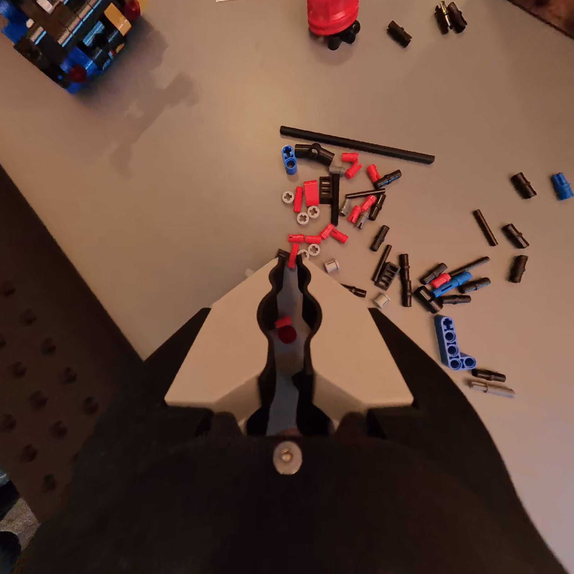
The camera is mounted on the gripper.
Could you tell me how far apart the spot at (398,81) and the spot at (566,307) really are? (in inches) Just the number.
6.6
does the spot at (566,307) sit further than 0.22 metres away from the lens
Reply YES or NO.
NO
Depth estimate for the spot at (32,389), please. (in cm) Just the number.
15.0
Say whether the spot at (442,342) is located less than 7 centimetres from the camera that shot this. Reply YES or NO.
NO
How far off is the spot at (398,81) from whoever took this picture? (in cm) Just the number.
15.3
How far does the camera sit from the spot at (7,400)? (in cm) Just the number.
15.1
